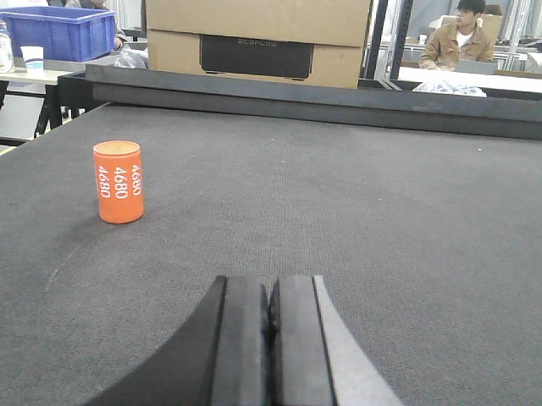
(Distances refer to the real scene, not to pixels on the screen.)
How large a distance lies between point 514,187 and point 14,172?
2.356ft

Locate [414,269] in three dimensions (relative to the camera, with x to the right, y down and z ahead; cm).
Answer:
(14.9, 8.3, 41.5)

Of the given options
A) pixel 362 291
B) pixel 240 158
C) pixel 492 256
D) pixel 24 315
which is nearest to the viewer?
pixel 24 315

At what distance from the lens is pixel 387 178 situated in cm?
64.0

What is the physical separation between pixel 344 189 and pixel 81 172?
36.3 centimetres

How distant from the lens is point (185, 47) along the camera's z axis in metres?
0.888

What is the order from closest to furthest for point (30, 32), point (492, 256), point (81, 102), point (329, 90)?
point (492, 256) → point (329, 90) → point (81, 102) → point (30, 32)

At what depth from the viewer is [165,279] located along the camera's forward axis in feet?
1.200

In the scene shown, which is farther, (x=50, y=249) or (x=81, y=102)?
(x=81, y=102)

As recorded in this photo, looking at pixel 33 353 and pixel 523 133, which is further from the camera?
pixel 523 133

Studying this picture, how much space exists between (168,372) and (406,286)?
0.352 m

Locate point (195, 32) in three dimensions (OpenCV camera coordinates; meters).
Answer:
(-0.138, -0.316, 0.873)

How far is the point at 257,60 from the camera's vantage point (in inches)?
35.38

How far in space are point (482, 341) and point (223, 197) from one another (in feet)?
1.041

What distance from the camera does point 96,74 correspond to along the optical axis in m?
0.902

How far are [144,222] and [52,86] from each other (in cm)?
106.7

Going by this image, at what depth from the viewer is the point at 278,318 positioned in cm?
9.2

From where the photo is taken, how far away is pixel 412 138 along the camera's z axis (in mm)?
855

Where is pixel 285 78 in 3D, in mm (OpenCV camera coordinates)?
(51, -232, 913)

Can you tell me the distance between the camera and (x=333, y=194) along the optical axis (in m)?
0.569

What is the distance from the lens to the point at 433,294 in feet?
1.244

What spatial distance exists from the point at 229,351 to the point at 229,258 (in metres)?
0.327

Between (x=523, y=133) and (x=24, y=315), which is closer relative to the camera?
(x=24, y=315)
